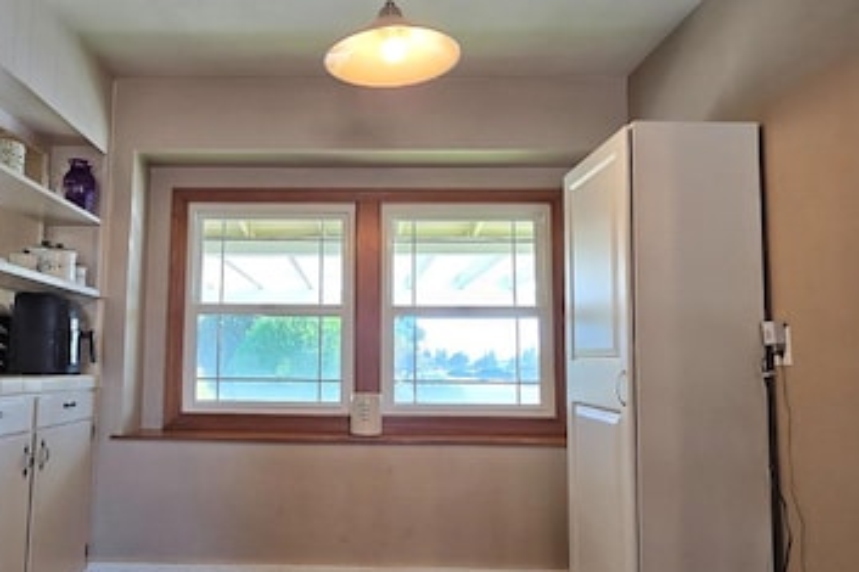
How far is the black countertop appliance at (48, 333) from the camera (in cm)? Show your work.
Edges: (43, 292), (43, 375)
Physical size: about 35.2 cm
Size in the image = 375 - 292 = 83 px
Focal length: about 670 px
Depth = focal length * physical size / size in the image = 670 * 35.2 / 83 = 284.1 cm
